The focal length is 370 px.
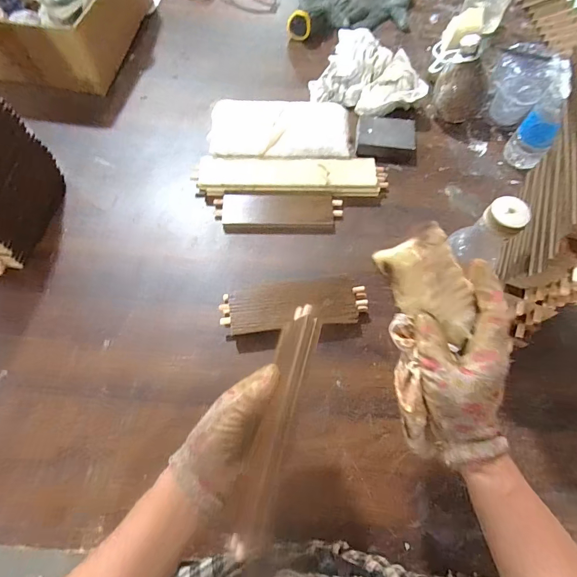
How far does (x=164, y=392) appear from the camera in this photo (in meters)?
0.487

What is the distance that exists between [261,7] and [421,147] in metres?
0.479

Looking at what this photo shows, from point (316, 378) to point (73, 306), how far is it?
35.9 centimetres

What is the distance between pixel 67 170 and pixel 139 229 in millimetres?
166

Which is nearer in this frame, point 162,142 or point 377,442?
point 377,442

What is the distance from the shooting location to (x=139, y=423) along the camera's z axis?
1.550 feet

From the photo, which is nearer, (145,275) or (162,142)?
(145,275)

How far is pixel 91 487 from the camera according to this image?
44.4 centimetres

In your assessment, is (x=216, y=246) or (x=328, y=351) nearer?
(x=328, y=351)

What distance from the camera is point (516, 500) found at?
28.6cm

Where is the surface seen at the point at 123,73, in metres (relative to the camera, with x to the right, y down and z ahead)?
(-0.310, -0.404, 0.703)

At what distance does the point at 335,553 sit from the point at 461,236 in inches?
14.48

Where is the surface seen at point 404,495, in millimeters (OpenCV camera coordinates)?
(140, 251, 450)

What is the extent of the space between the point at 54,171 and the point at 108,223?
0.371 feet

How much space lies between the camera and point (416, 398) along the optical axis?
31.1 centimetres

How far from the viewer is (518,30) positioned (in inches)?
32.46

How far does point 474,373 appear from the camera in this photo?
11.45 inches

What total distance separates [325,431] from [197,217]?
0.376 metres

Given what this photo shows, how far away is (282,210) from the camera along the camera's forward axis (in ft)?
1.935

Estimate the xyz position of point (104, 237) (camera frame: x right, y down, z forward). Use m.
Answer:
(-0.289, -0.080, 0.583)

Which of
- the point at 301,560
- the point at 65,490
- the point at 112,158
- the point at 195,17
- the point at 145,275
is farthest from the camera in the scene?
the point at 195,17

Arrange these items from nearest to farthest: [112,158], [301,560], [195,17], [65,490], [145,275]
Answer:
1. [301,560]
2. [65,490]
3. [145,275]
4. [112,158]
5. [195,17]

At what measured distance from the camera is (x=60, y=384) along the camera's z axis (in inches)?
19.33
